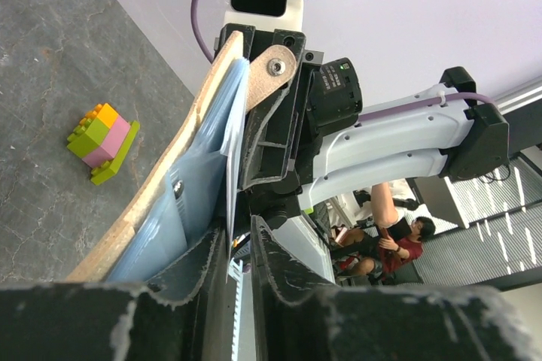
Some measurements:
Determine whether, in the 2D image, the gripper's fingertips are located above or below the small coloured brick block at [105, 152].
The gripper's fingertips appear below the small coloured brick block at [105, 152] in the 2D image.
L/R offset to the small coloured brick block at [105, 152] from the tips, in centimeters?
That's 14.0cm left.
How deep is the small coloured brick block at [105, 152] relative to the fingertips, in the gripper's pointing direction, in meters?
0.159m more.
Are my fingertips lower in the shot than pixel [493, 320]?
No.
